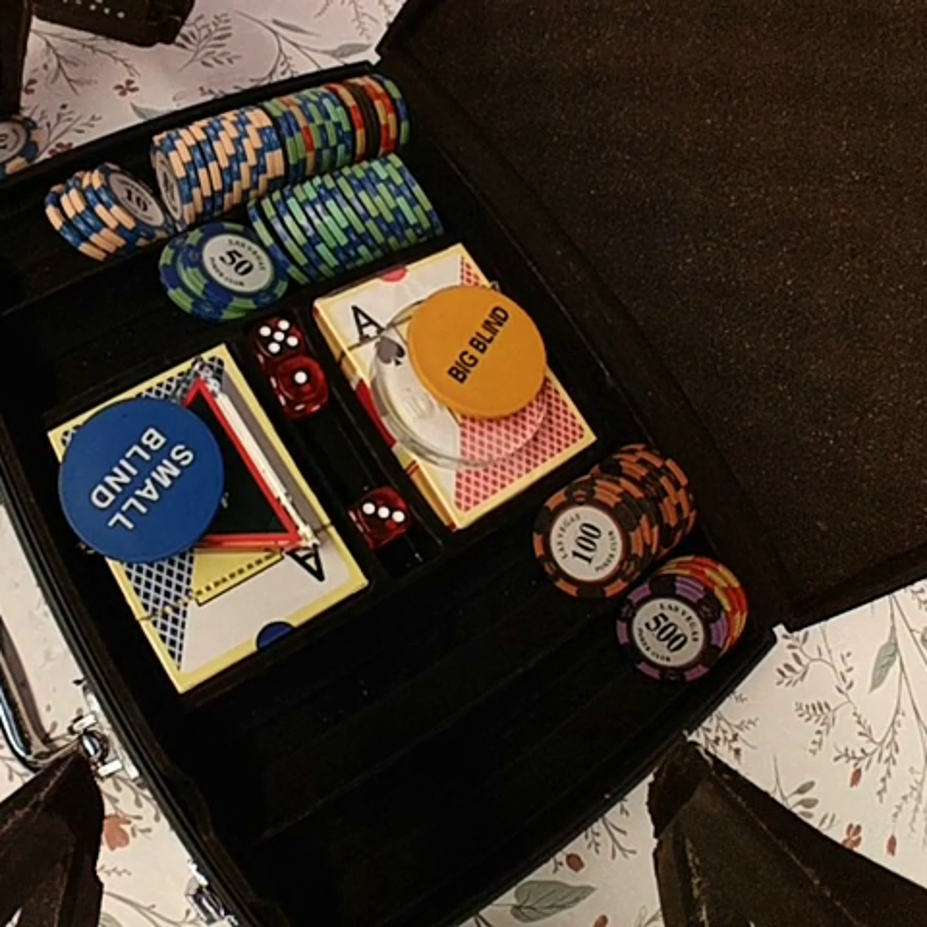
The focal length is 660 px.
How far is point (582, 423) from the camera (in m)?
0.23
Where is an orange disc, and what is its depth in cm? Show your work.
Location: (476, 346)
Endpoints: (425, 300), (528, 402)
Size in pixels = √((528 - 425)² + (402 - 300)²) = 145 px
Physical size ≈ 4.8 cm
Depth = focal length × physical size / size in pixels = 660 × 4.8 / 145 = 21.8 cm
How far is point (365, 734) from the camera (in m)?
0.19
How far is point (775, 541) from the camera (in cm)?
21.1
